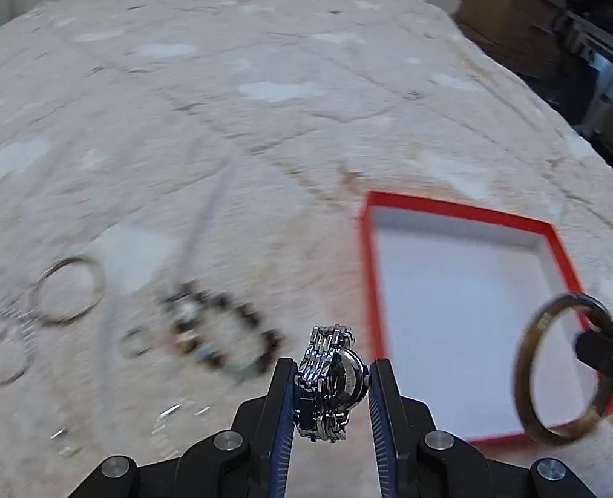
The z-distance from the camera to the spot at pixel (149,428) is 20.0 cm.
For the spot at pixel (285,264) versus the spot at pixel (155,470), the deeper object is the spot at pixel (285,264).
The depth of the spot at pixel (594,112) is 134.0 cm.
